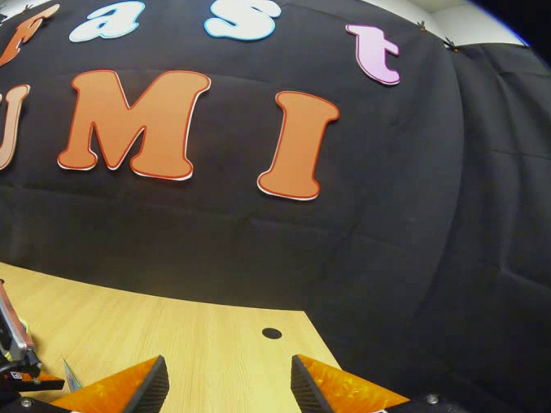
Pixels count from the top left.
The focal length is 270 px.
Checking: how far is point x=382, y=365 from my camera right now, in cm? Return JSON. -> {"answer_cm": 75.1}
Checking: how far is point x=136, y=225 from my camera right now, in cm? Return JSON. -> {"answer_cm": 59.8}
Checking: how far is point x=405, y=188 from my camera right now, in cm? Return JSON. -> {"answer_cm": 68.7}
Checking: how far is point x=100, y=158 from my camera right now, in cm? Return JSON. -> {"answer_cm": 53.9}
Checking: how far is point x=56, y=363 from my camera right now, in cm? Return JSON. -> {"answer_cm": 28.5}
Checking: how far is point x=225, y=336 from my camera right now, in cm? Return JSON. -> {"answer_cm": 56.5}
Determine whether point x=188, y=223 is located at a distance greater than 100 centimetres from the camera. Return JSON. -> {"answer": false}
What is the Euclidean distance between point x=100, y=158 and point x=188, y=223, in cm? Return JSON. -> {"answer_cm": 28.8}
